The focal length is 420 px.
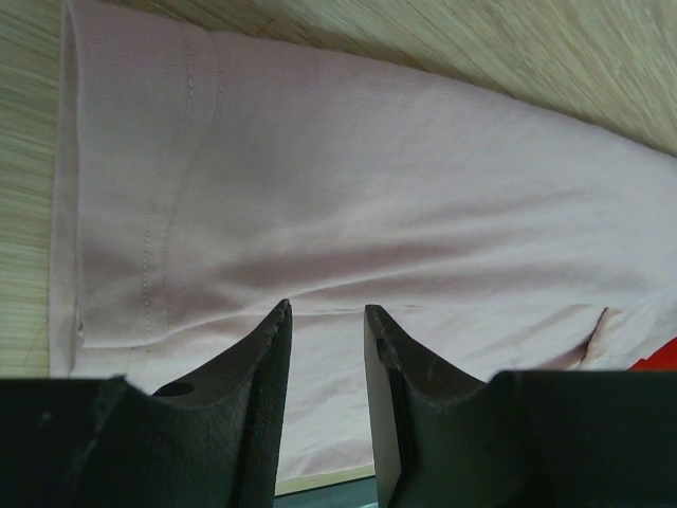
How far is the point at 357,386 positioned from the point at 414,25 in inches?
9.11

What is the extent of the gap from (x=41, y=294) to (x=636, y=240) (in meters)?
0.334

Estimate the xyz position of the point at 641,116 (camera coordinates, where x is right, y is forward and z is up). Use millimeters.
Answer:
(141, 191, 65)

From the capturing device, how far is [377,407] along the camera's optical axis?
10.2 centimetres

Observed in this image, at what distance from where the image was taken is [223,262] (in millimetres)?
148

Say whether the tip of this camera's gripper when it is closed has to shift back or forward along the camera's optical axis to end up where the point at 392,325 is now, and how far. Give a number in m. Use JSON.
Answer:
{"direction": "back", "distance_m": 0.032}

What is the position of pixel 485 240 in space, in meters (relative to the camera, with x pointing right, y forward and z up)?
(0.074, 0.211, 0.008)

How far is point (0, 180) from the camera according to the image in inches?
4.40

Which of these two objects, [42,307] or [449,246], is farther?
[449,246]

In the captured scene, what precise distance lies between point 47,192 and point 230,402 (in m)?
0.098

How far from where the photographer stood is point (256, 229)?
0.143m

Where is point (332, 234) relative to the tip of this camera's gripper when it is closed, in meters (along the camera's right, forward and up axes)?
(0.001, 0.013, 0.027)

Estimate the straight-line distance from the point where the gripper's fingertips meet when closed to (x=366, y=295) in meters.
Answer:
0.048

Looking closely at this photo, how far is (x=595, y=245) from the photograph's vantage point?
0.262 metres

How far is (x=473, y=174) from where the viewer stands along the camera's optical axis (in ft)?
0.550

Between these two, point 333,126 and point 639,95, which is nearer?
point 333,126

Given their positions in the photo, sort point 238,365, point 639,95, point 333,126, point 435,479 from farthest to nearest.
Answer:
point 639,95 → point 333,126 → point 238,365 → point 435,479

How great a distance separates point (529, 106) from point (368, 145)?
69 millimetres

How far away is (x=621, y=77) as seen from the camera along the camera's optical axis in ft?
0.551

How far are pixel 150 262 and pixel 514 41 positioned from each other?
0.141 meters

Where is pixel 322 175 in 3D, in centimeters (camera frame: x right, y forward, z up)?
(-0.6, 13.6, 2.6)

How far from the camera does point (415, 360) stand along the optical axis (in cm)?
9.1

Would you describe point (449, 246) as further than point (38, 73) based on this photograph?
Yes

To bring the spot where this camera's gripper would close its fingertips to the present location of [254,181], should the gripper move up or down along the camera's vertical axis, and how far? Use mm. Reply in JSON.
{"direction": "up", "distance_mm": 41}

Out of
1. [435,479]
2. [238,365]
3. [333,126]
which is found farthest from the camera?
[333,126]

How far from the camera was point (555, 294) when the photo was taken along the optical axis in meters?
0.287

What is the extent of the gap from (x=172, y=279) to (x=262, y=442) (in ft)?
0.260
